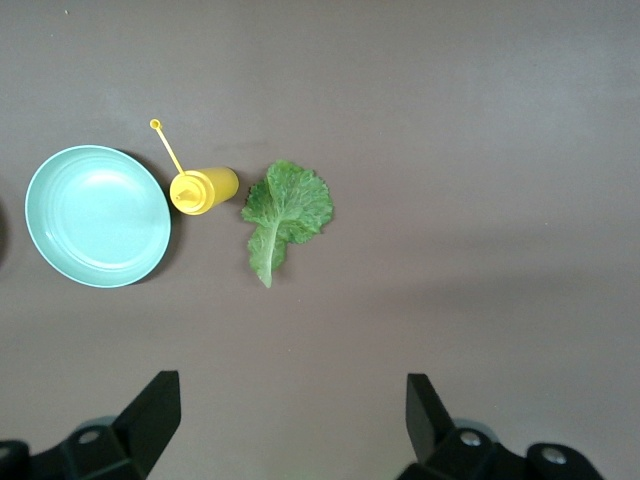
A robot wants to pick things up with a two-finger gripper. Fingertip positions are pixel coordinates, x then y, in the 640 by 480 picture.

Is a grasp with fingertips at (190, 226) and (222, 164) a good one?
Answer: Yes

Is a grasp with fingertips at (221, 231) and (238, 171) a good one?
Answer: No

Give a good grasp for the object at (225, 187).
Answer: [[191, 152], [213, 221]]

